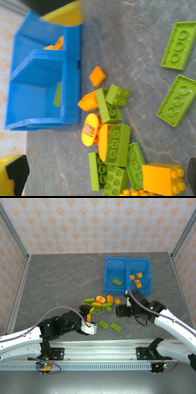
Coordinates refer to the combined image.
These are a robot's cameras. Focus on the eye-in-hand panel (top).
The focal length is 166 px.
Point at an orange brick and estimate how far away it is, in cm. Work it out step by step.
Location: (162, 178)
Edges: (143, 180), (183, 180)
Size in pixels = 183 - 143 = 40 px
Physical size ~ 5.0 cm
Distance from the camera = focal length * physical size / size in pixels = 166 * 5.0 / 40 = 20.8 cm
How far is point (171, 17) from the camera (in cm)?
25.4
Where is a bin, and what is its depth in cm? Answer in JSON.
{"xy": [41, 84], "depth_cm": 52.2}
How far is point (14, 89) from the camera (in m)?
0.494
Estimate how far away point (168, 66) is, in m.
0.237
